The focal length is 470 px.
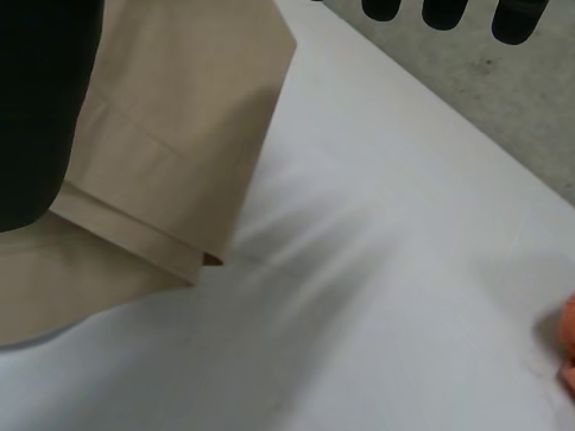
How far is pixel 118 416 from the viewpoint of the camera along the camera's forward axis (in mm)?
177

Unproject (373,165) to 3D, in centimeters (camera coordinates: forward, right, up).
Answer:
(40.2, 7.4, 4.3)

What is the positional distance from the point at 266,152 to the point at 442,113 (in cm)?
36.6

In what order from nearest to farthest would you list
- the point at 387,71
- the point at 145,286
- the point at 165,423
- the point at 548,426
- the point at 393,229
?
the point at 165,423
the point at 145,286
the point at 548,426
the point at 393,229
the point at 387,71

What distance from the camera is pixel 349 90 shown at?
0.497 m

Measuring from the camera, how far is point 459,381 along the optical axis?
0.272 meters

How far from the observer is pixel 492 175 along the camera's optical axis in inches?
21.10

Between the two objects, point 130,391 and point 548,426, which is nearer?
point 130,391

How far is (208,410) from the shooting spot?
0.194 metres

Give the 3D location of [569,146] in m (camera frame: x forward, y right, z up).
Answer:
(0.594, 0.367, 0.089)

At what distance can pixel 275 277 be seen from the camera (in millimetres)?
259

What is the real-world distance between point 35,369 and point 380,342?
0.170 meters

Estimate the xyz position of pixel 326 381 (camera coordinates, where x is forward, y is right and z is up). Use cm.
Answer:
(22.9, 1.9, -8.0)

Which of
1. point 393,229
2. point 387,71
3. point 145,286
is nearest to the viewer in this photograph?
point 145,286

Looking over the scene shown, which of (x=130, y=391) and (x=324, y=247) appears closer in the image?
(x=130, y=391)

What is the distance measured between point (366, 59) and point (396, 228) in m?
0.342

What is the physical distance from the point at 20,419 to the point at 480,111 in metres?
0.634

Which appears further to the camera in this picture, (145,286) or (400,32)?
(400,32)

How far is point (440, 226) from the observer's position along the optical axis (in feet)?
1.266

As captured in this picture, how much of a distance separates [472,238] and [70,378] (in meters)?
0.327

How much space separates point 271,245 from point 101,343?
0.111m

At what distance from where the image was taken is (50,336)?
0.606ft

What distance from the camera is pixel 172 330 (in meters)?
0.210
